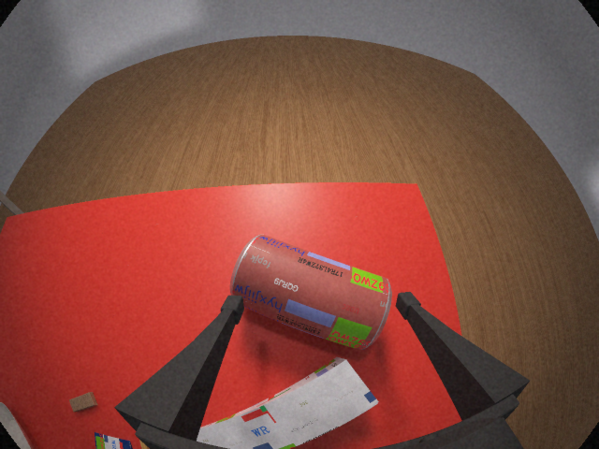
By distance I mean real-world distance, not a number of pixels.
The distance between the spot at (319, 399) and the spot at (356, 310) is 8 centimetres.
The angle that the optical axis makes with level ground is 60°.
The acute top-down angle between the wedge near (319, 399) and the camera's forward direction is 54°.
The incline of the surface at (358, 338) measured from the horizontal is 54°.
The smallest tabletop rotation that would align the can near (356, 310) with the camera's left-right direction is 21°.
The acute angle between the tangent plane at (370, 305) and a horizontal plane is 4°.
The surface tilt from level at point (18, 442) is 0°.
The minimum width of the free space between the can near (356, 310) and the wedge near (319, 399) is 1 centimetre.
